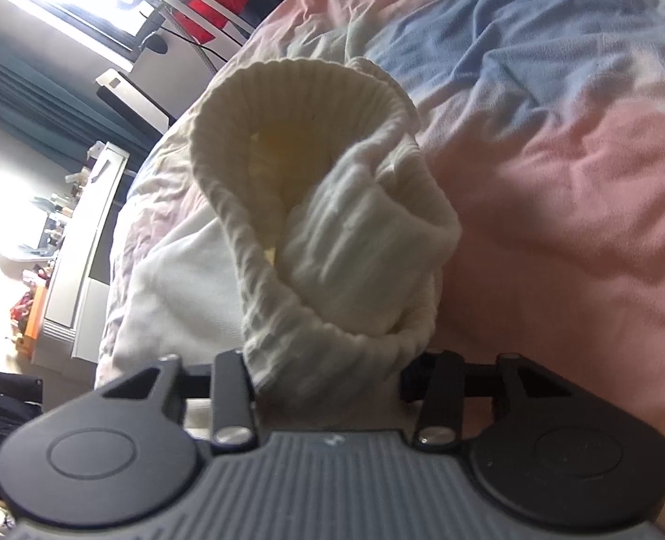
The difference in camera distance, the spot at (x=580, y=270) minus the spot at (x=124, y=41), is -1170 millimetres.
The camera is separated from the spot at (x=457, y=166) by 210 millimetres.
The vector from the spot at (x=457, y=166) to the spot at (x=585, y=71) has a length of 122 millimetres.
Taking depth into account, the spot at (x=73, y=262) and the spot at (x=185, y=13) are 1094 millimetres apart.
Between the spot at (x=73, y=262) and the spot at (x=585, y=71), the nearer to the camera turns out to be the spot at (x=585, y=71).
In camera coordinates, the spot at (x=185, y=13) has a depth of 796 millimetres.
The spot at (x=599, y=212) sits 140 millimetres from the camera.
